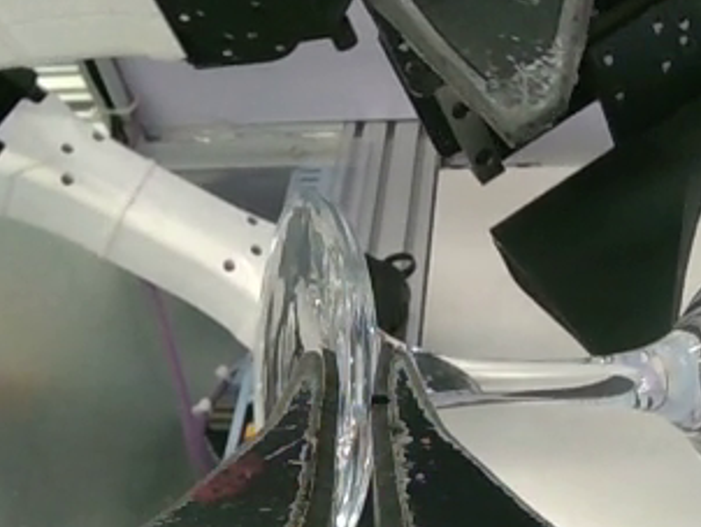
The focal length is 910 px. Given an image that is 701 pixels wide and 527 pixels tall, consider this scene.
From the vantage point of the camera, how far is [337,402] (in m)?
0.117

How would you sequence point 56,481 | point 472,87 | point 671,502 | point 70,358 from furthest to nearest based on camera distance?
point 70,358 > point 56,481 > point 671,502 > point 472,87

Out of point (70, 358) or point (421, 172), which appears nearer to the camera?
point (70, 358)

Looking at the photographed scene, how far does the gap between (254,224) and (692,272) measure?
0.346 meters

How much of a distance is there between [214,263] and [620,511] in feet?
0.975

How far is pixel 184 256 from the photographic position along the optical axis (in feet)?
1.711

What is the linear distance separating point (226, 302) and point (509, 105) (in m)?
0.383

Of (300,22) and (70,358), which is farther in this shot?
(70,358)

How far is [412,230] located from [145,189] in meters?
0.282

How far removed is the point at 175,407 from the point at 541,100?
1.819 ft

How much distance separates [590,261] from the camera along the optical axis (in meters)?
0.262

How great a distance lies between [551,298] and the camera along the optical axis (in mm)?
261

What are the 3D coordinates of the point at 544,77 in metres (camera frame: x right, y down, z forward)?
(0.036, -0.035, 0.169)

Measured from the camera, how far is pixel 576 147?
2.452 feet

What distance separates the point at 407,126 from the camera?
2.743 ft

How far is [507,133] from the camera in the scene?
169 mm

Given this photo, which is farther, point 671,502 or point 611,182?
point 671,502

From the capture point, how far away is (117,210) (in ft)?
1.689

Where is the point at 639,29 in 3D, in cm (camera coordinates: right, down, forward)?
(8.5, -6.9, 26.2)

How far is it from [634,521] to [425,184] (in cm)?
33.6

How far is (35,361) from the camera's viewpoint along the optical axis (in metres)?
0.731

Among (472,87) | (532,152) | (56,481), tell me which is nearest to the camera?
(472,87)

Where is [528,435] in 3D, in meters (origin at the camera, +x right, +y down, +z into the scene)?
(0.121, 0.116, 0.616)
